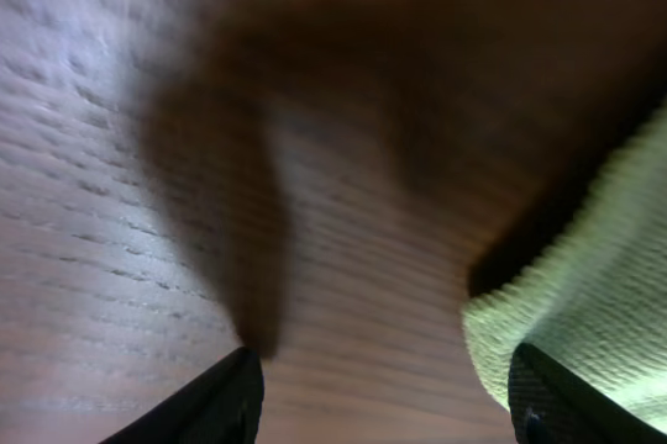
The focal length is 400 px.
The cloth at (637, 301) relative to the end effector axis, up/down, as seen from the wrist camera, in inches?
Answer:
0.4 in up
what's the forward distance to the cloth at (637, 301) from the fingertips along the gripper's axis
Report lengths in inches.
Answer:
~0.4 in
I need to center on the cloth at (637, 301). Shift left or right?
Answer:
right
